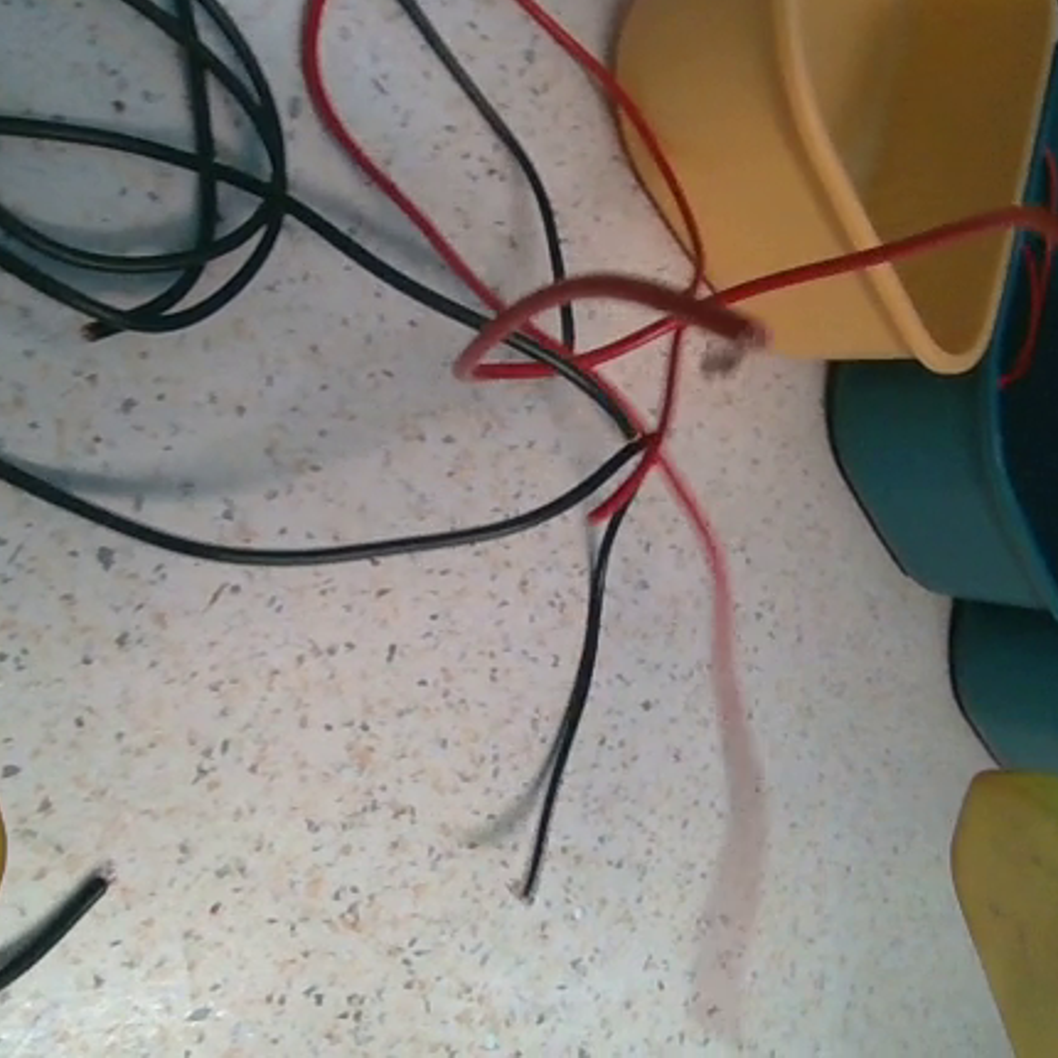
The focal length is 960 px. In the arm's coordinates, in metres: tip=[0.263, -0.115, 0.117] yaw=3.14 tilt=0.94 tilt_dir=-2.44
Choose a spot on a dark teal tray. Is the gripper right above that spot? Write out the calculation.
Dark teal tray: pixel (953, 490)
Where the gripper would land: (41, 691)
Offset right in the picture ≈ 0.302 m
Offset up in the picture ≈ 0.043 m
Picture right, in the arm's axes = (cos(yaw), sin(yaw)) = (cos(3.14), sin(3.14)) = (-1.000, 0.002)
Picture up, in the arm's axes = (-sin(yaw), cos(yaw)) = (-0.002, -1.000)
Move = offset right × picture right + offset up × picture up = 0.302 × (-1.000, 0.002) + 0.043 × (-0.002, -1.000) = (-0.302, -0.042) m
New position = tip + move = (0.263, -0.115) + (-0.302, -0.042) = (-0.039, -0.157) m
Distance to move = √((-0.302)² + (-0.042)²) = 0.305 m
Lined up (within 0.02 m)? 0.305 ≥ 0.02, so no
